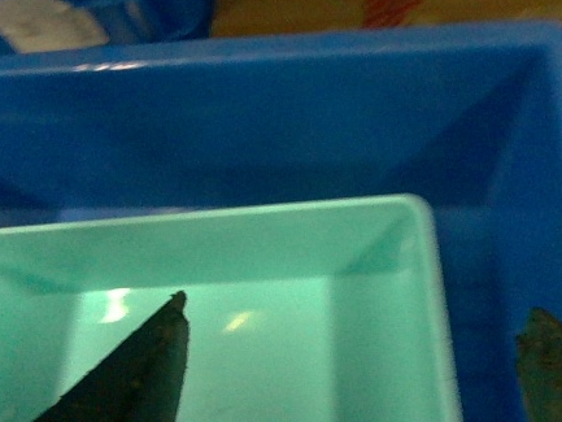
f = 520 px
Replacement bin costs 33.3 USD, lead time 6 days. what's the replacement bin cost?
33.3 USD

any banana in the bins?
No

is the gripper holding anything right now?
No, nothing between the fingers

Of the point at (245, 407) and the spot at pixel (27, 20), is the latter farther from the camera? Write 1 for yes and 0 for no.
1

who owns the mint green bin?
Can't tell from the photo

